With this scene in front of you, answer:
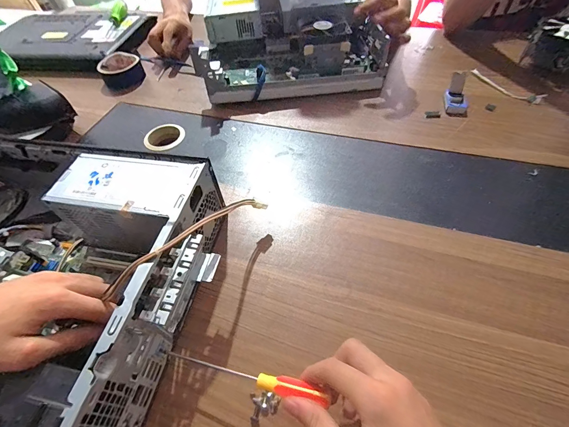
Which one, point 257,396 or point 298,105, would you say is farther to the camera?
point 298,105

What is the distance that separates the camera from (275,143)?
50.4cm

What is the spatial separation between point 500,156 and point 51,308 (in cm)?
58.3

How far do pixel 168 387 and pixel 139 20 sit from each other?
0.86 metres

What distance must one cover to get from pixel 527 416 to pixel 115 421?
1.138 feet

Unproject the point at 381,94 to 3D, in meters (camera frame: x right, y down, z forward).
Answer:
(0.183, -0.223, 0.569)

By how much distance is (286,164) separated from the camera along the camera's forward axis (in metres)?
0.47

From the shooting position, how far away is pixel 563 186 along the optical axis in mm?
417

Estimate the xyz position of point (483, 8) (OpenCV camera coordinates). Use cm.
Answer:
(43.4, -44.7, 66.1)

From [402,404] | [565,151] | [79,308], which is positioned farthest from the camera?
[565,151]

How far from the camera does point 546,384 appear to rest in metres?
0.28

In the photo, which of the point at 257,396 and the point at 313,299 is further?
the point at 313,299

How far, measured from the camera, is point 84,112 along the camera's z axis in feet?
1.83

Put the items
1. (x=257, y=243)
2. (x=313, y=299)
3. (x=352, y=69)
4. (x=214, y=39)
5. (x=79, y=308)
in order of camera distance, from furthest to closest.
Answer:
(x=214, y=39)
(x=352, y=69)
(x=257, y=243)
(x=313, y=299)
(x=79, y=308)

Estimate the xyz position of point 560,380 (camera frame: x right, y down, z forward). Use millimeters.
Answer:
(257, 155, 281)

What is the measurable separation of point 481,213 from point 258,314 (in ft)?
1.02

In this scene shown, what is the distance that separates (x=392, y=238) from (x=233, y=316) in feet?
0.70

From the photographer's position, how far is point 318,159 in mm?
474

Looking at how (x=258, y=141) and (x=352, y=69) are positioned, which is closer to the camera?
(x=258, y=141)

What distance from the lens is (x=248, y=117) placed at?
1.819 feet

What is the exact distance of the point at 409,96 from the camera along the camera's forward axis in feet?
1.85

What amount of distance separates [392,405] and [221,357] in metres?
0.18

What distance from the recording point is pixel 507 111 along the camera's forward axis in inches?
20.51
